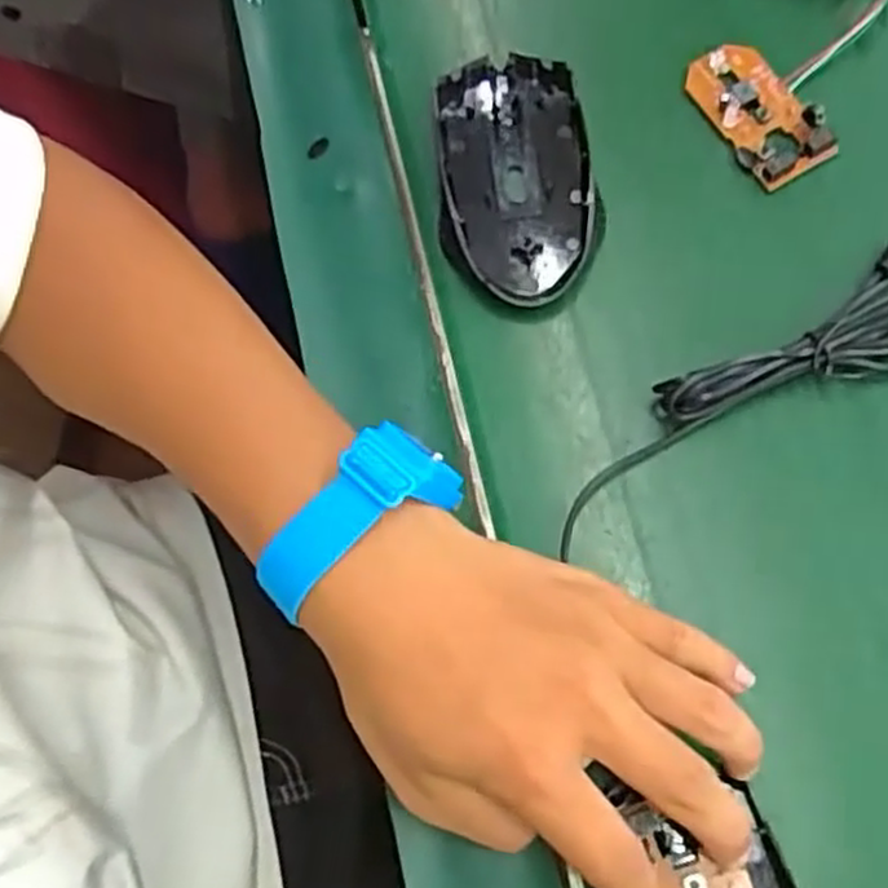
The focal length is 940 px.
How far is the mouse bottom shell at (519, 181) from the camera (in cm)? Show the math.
Endpoints: (512, 53), (525, 309)
True size ≈ 10.5 cm
Size in pixels = √((525 − 512)² + (309 − 53)²) = 256 px
Depth = focal length × true size / size in pixels = 940 × 10.5 / 256 = 38.6 cm
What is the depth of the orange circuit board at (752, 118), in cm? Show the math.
Endpoints: (711, 49), (805, 173)
True size ≈ 6.5 cm
Size in pixels = √((805 − 711)² + (173 − 49)²) = 156 px
Depth = focal length × true size / size in pixels = 940 × 6.5 / 156 = 39.2 cm
